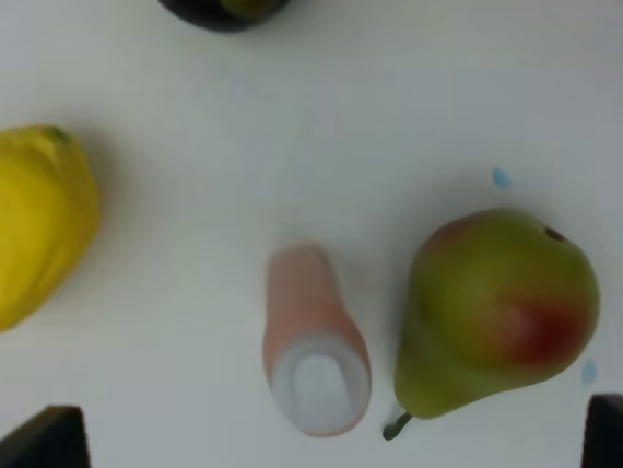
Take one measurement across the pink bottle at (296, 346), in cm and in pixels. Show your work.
Actual size ≈ 3.1 cm
Edges: (263, 355), (359, 331)
Size in pixels = sqrt((359 - 263)^2 + (355 - 331)^2) = 99 px
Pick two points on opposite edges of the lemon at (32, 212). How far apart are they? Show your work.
Actual size ≈ 6.6 cm
Edges: (32, 126), (32, 312)
Size in pixels = 312 - 126 = 186 px
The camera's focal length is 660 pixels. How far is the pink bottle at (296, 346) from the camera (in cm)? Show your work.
Depth = focal length * actual size / size in pixels = 660 * 3.1 / 99 = 20.7 cm
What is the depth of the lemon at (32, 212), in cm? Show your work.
Depth = focal length * actual size / size in pixels = 660 * 6.6 / 186 = 23.4 cm
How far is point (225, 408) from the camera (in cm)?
30.7
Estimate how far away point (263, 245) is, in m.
0.292
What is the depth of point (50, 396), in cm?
29.5
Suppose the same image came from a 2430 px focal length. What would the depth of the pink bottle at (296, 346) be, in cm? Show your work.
Depth = focal length * actual size / size in pixels = 2430 * 3.1 / 99 = 76.1 cm
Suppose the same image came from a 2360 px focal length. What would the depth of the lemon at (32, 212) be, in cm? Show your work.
Depth = focal length * actual size / size in pixels = 2360 * 6.6 / 186 = 83.7 cm
